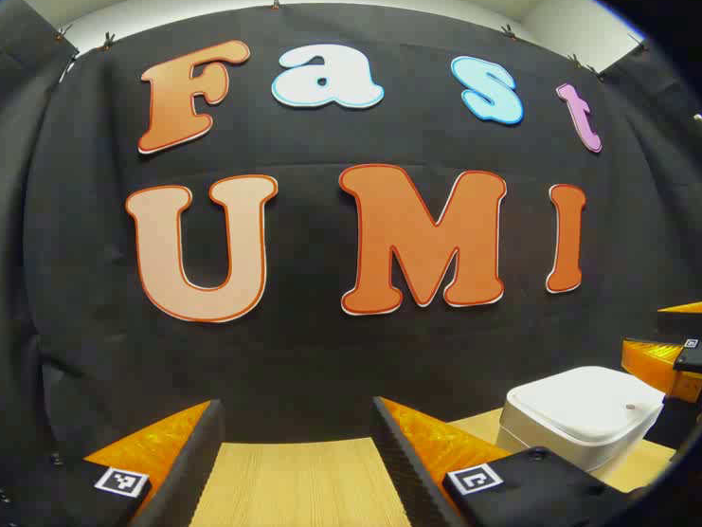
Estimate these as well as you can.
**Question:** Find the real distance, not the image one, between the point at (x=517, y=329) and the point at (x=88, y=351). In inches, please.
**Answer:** 34.9 in.

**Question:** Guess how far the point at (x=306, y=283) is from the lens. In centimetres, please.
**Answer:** 49.7 cm.

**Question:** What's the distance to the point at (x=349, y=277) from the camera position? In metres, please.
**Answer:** 0.508 m.

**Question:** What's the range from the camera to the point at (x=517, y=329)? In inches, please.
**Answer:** 23.0 in.

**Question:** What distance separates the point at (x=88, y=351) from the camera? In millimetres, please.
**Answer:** 392 mm.

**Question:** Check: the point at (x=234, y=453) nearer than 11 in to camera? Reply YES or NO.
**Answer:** NO.

